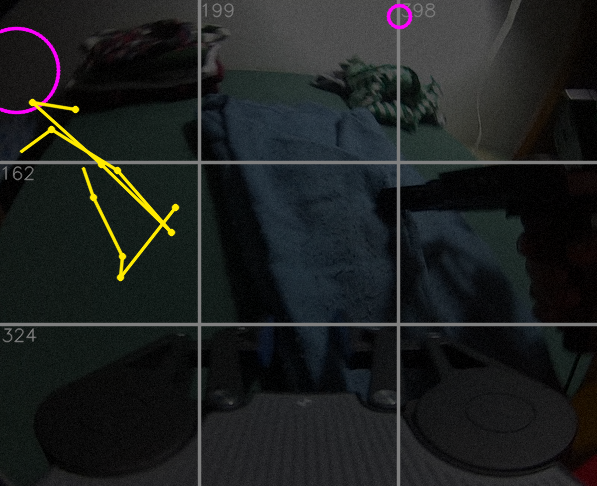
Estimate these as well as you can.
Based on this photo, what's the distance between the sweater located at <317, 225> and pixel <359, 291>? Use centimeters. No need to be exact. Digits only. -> 6
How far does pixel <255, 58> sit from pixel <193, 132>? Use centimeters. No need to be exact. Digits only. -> 37
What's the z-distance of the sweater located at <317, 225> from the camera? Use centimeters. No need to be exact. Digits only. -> 21
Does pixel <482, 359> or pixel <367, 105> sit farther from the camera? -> pixel <367, 105>
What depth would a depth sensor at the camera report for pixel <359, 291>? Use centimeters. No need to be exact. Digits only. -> 18
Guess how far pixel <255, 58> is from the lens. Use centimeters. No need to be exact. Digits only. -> 53
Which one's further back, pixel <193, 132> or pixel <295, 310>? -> pixel <193, 132>
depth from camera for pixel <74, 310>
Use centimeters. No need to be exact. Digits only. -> 14
